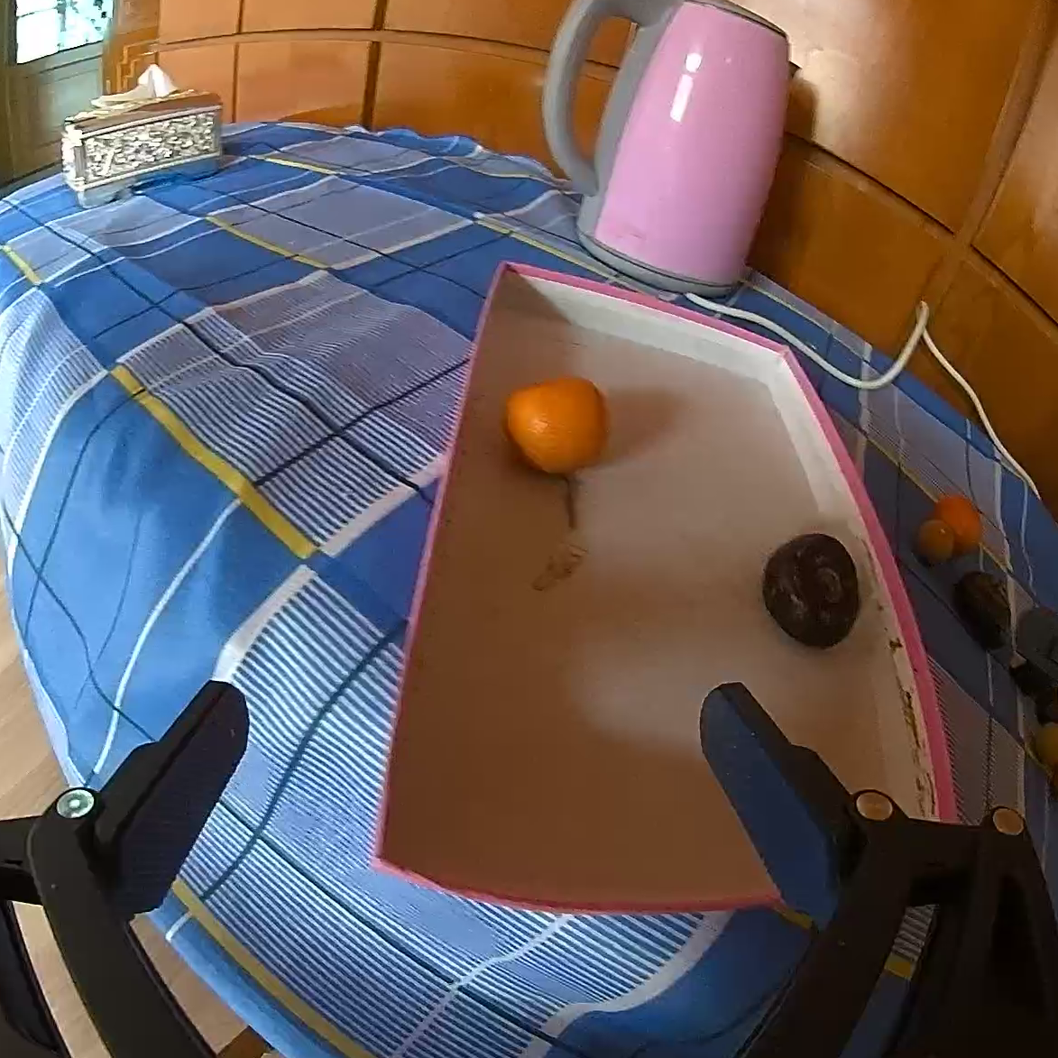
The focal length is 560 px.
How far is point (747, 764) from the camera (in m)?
0.084
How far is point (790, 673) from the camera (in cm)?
17.9
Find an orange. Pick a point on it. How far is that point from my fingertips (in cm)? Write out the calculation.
Where the fingertips would meet: at (472, 668), depth ≈ 13.1 cm
Orange: at (559, 418), depth ≈ 20.1 cm
Forward = object depth − fingertip depth = 20.1 − 13.1 = 7.0 cm
Right of the fingertips ≈ 3.2 cm
Down from the fingertips ≈ -7.4 cm
Distance = √(forward² + right² + down²) = √(7.0² + 3.2² + (-7.4)²) = 10.7 cm
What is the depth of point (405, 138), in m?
0.621
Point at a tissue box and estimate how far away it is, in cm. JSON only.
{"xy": [108, 149], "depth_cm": 36.8}
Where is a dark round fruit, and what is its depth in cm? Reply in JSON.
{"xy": [810, 576], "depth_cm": 18.2}
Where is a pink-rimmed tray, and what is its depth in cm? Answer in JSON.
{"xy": [549, 776], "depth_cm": 14.6}
